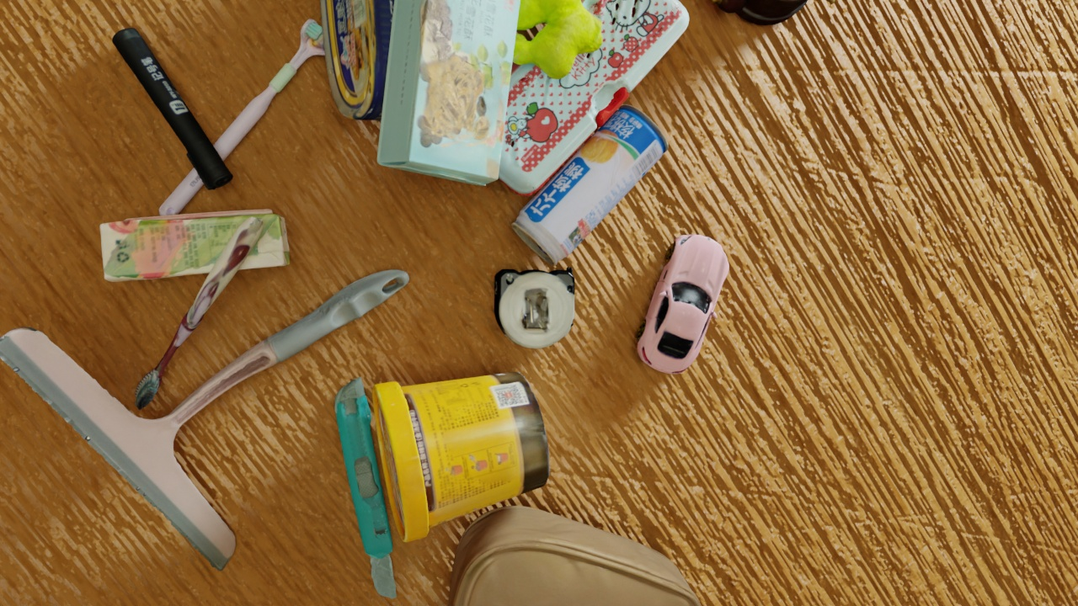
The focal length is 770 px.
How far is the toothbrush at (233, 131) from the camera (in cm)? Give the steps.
Edge pixels: (321, 27), (173, 215)
Actual size across the view: about 18.3 cm
Size in the image = sqrt((321 - 173)^2 + (215 - 27)^2) = 239 px
Depth = focal length * actual size / size in the image = 770 * 18.3 / 239 = 59.0 cm
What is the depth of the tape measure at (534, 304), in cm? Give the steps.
Edge pixels: (493, 308), (575, 308)
Actual size across the view: about 6.7 cm
Size in the image = 575 - 493 = 82 px
Depth = focal length * actual size / size in the image = 770 * 6.7 / 82 = 62.9 cm
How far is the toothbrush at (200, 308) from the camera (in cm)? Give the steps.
Edge pixels: (260, 217), (136, 403)
Actual size across the view: about 16.2 cm
Size in the image = sqrt((260 - 136)^2 + (403 - 217)^2) = 224 px
Depth = focal length * actual size / size in the image = 770 * 16.2 / 224 = 55.7 cm
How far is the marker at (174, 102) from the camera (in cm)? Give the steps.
Edge pixels: (122, 29), (222, 186)
Actual size across the view: about 13.7 cm
Size in the image = sqrt((222 - 122)^2 + (186 - 29)^2) = 186 px
Depth = focal length * actual size / size in the image = 770 * 13.7 / 186 = 56.7 cm
